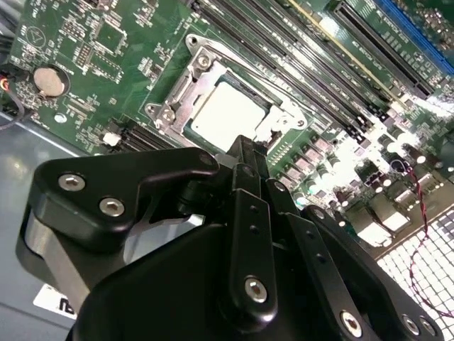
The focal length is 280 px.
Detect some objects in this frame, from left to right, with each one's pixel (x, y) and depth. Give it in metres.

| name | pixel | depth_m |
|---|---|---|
| black RAM slot | [212, 17] | 0.171 |
| green motherboard | [358, 70] | 0.186 |
| black RAM slot | [371, 40] | 0.172 |
| blue expansion slot | [389, 11] | 0.167 |

